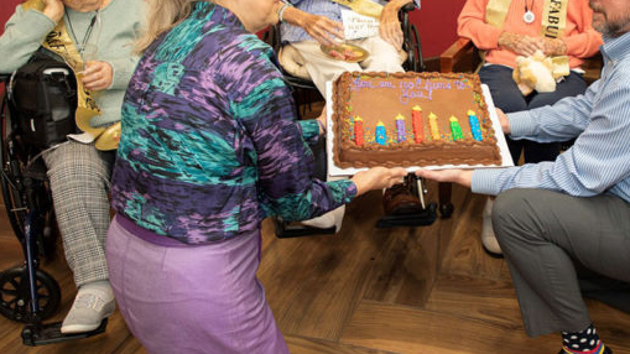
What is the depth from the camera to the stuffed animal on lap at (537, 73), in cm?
243.4
